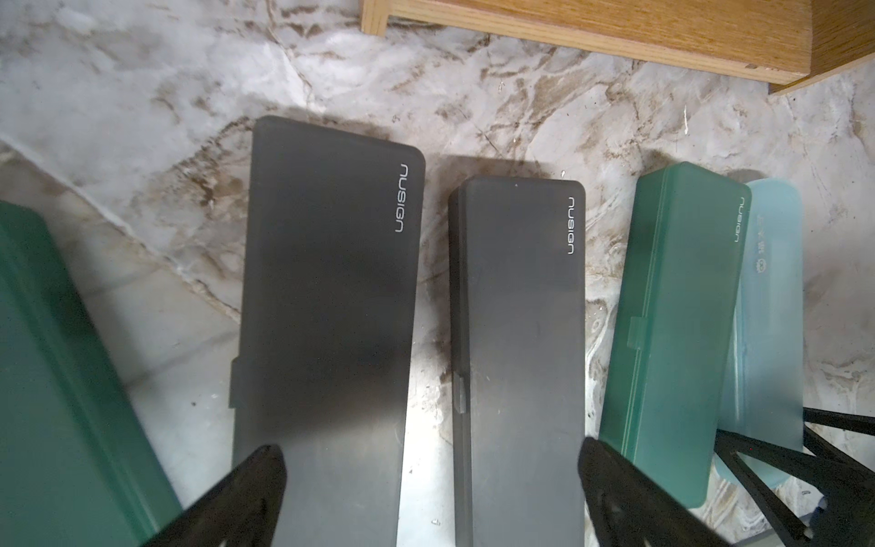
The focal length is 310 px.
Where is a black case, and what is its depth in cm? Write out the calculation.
Location: (320, 371)
Edge pixels: (241, 328), (411, 341)
Span in pixels = √((411 - 241)² + (341 - 328)²) = 170 px
True span ≈ 6.6 cm
Depth = focal length · true span / span in pixels = 310 · 6.6 / 170 = 12.0 cm
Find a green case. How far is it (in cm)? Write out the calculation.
Location: (688, 230)
Edge pixels: (616, 324), (729, 341)
Span in pixels = √((729 - 616)² + (341 - 324)²) = 114 px
True span ≈ 7.3 cm
Depth = focal length · true span / span in pixels = 310 · 7.3 / 114 = 19.9 cm
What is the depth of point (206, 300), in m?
0.134
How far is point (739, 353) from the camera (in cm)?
21.3
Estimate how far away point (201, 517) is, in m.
0.067
